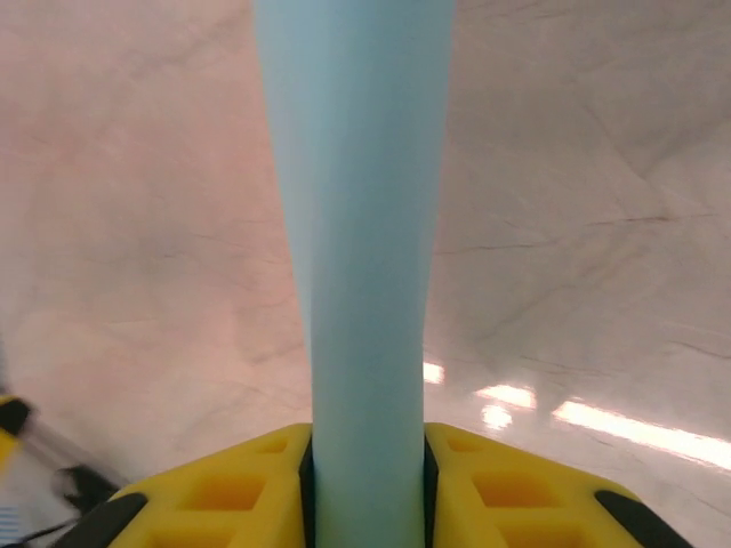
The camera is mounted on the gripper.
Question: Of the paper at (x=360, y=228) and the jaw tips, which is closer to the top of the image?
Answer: The paper at (x=360, y=228)

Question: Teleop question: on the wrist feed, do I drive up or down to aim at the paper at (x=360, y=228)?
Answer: Up

